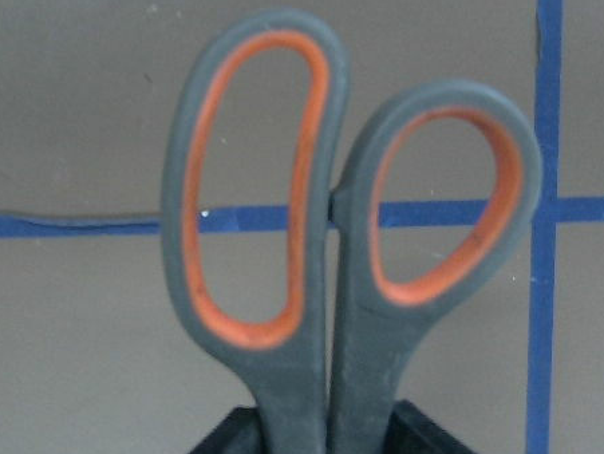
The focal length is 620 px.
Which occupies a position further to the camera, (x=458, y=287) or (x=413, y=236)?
(x=413, y=236)

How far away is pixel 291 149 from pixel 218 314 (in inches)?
3.97

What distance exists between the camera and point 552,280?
252 mm

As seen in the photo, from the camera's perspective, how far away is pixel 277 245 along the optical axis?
9.42 inches

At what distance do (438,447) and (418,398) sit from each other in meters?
0.13

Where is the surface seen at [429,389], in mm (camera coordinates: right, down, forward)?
(51, 65, 254)

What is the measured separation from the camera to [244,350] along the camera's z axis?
0.14m

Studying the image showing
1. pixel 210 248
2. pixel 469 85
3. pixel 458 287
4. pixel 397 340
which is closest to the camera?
pixel 397 340

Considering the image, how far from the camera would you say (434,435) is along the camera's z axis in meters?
0.13

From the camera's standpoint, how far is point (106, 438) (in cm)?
24.3

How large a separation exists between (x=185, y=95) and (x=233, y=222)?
0.05m

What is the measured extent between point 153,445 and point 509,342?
5.79 inches

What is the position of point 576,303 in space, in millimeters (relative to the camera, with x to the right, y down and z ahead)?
(109, 30, 255)

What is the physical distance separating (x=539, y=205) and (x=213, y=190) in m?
0.13

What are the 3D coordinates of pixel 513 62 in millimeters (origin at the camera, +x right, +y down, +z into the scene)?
(81, -63, 239)

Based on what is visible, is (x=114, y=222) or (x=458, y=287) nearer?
(x=458, y=287)

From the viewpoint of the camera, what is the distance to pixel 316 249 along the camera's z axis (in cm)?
13.4

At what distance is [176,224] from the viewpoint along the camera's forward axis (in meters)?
0.22

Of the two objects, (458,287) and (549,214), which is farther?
(549,214)

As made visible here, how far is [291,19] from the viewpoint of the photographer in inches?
8.79

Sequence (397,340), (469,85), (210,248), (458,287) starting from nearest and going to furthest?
1. (397,340)
2. (458,287)
3. (469,85)
4. (210,248)

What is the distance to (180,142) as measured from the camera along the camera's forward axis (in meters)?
0.22

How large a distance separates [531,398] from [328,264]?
0.410 ft
